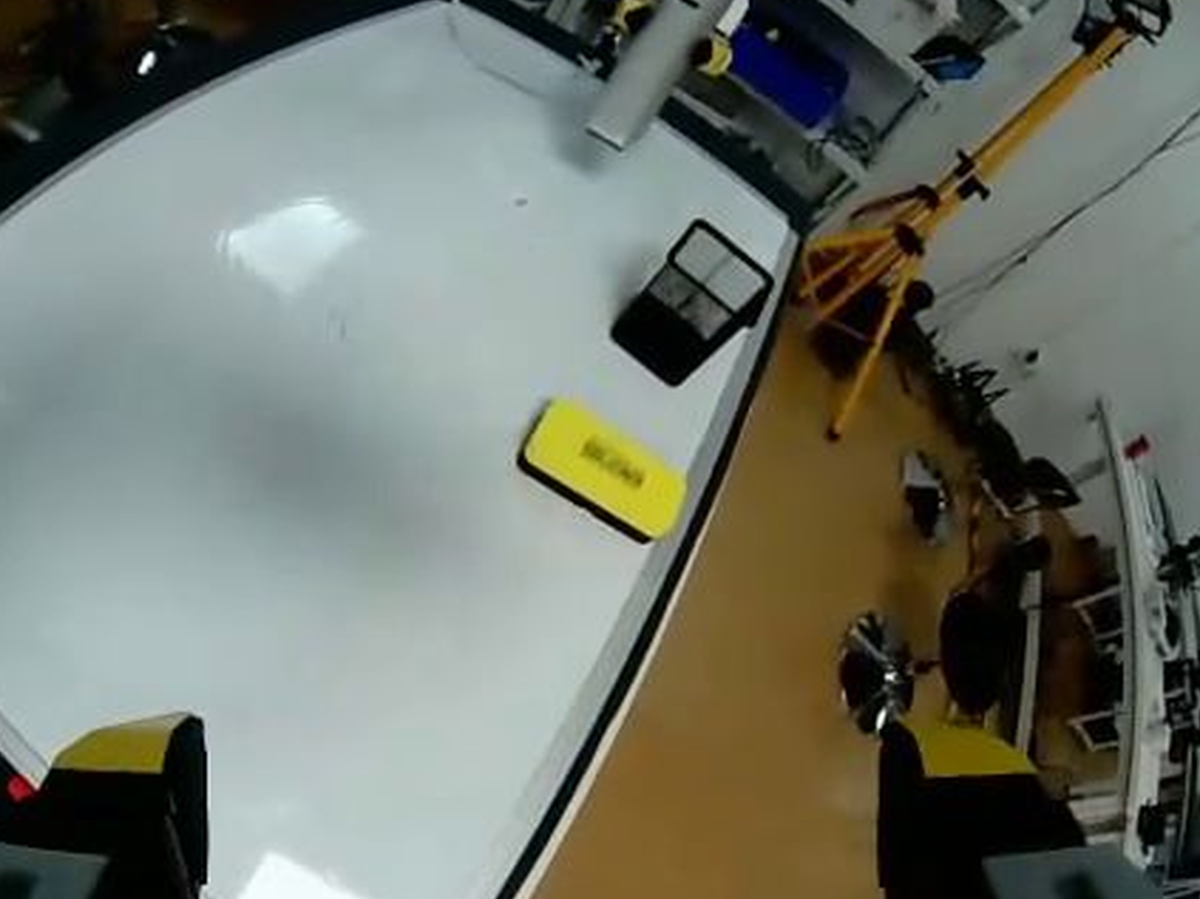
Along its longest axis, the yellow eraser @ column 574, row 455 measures 11 cm.
